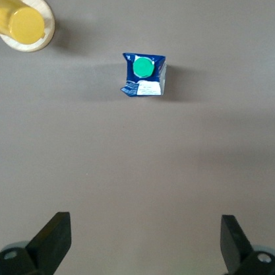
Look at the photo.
Calculate the gripper-frame translation, excluding approach, that aligns the gripper with the milk at 143,74. Left 2.0 cm and up 13.2 cm.
how far forward must the claw go to be level with the milk at 143,74 Approximately 25.8 cm.
